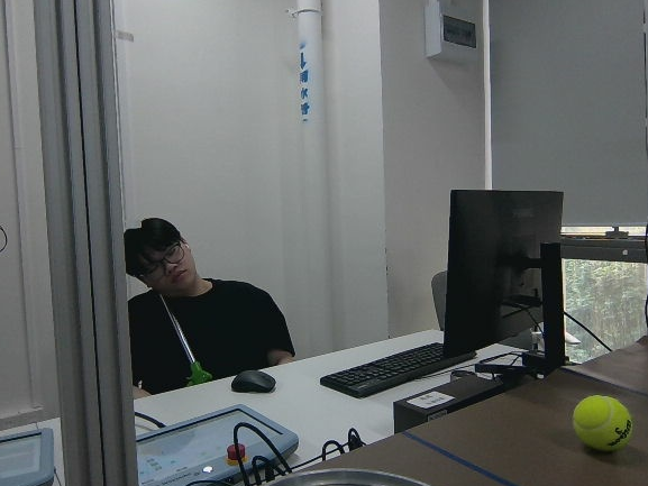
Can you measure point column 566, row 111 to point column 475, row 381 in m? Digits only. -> 1.97
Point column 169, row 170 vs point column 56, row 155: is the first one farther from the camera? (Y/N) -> Y.
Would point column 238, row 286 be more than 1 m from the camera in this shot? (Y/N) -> Y.
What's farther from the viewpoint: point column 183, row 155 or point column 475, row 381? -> point column 183, row 155
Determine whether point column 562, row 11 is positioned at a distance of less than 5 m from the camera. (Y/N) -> Y.
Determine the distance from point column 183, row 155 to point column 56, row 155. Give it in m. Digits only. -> 2.19
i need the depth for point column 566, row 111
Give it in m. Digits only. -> 2.55
